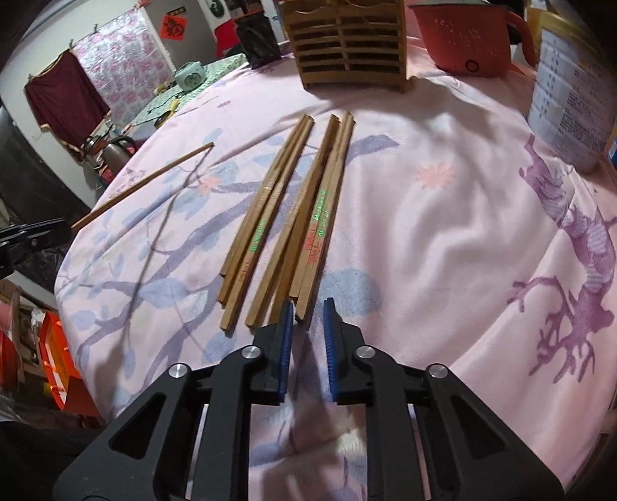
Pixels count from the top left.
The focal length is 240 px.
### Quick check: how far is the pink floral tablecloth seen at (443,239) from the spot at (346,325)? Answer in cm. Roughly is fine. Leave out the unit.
9

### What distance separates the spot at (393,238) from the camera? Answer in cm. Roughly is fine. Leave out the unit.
14

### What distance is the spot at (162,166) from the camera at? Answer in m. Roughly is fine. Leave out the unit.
0.27

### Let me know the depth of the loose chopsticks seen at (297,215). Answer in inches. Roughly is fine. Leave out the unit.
6

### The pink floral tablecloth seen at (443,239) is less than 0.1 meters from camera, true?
no

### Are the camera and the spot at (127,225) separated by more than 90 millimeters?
yes

